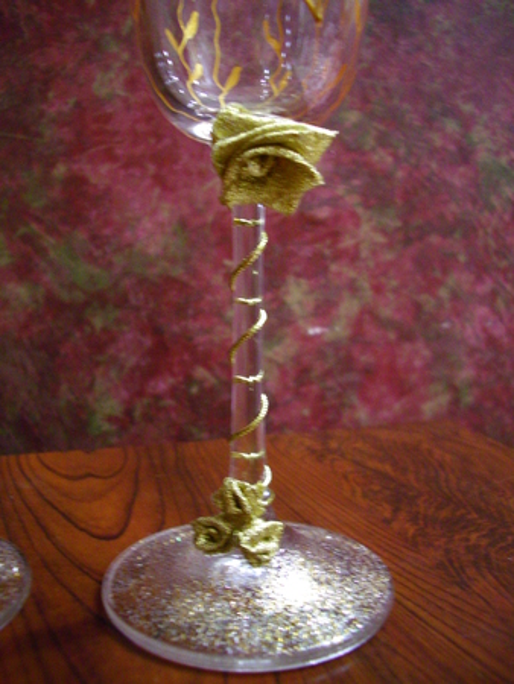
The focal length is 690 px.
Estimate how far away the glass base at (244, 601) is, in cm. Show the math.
Edges: (101, 601), (393, 595)
True size ≈ 7.8 cm
Size in pixels = sqrt((393 - 101)^2 + (601 - 595)^2) = 292 px
Depth = focal length * true size / size in pixels = 690 * 7.8 / 292 = 18.4 cm
